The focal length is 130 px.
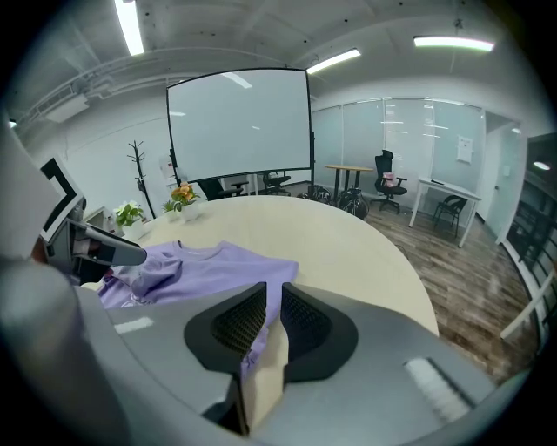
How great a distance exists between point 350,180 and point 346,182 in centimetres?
40.9

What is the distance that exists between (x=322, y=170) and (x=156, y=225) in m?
4.222

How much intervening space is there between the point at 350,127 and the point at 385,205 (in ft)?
6.907

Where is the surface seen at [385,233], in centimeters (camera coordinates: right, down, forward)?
(151.4, 19.7, 151.4)

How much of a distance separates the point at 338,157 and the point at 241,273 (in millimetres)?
3980

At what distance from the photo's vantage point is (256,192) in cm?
305.0

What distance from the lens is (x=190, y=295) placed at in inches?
6.41

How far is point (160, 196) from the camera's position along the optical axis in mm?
2151

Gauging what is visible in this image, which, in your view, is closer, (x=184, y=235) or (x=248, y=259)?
(x=248, y=259)

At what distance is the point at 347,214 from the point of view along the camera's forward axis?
1.406 feet

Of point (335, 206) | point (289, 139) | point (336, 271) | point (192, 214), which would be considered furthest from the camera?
point (335, 206)

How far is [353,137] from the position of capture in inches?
107.16

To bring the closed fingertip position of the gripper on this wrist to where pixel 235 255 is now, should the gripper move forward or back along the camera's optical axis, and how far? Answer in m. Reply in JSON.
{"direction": "forward", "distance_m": 0.152}

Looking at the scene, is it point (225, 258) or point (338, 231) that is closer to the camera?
point (225, 258)

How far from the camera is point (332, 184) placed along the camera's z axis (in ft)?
12.268

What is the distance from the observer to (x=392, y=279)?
17.9 centimetres

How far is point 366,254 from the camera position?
0.246 meters

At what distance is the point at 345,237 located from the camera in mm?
313

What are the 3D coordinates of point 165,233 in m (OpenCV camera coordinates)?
(-0.397, 0.054, 0.393)

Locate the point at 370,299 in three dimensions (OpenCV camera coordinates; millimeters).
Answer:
(146, 124, 159)

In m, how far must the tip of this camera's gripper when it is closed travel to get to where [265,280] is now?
0.097

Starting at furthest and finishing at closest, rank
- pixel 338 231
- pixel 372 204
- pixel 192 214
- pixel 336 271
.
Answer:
pixel 372 204 → pixel 192 214 → pixel 338 231 → pixel 336 271

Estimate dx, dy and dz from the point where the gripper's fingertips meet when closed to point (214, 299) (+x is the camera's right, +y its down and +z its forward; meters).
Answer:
(-0.032, -0.001, -0.034)

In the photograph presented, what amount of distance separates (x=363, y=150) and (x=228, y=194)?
330.7cm

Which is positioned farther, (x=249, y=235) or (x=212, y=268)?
(x=249, y=235)

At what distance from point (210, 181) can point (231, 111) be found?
2.577 ft

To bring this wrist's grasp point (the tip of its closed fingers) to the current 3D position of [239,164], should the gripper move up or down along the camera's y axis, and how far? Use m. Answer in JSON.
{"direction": "up", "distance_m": 0.508}
